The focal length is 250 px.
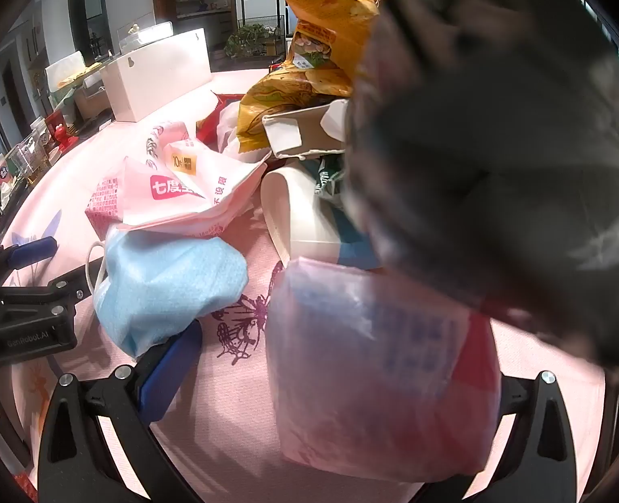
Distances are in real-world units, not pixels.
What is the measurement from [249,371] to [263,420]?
0.079ft

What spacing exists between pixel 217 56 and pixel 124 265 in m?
3.00

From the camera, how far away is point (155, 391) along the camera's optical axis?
0.06 m

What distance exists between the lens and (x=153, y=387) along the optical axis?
61 mm

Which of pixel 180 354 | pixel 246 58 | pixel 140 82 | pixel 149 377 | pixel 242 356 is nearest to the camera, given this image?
pixel 149 377

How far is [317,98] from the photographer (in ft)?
0.34

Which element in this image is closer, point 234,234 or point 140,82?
point 234,234

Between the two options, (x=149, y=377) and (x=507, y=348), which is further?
(x=507, y=348)

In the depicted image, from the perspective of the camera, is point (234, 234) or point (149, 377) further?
point (234, 234)

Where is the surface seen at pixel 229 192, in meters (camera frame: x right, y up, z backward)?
(-0.033, 0.024, -0.097)

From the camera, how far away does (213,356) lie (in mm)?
103

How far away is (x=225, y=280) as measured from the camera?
87 mm

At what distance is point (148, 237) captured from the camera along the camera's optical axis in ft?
0.27

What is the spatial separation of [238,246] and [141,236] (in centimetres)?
6.3

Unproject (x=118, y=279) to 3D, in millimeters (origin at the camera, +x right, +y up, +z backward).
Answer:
(-69, -10, -70)

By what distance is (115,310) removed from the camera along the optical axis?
6.9 centimetres

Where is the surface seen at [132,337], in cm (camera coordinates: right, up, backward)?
(-6.5, -3.2, -7.1)

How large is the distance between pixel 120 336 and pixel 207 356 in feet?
0.15

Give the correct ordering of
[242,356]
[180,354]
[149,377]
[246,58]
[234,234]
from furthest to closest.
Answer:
[246,58], [234,234], [242,356], [180,354], [149,377]

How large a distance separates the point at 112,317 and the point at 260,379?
0.07 m

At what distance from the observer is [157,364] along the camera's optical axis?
0.223 ft

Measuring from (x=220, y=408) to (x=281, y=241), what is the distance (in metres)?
0.09

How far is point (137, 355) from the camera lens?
2.92 inches
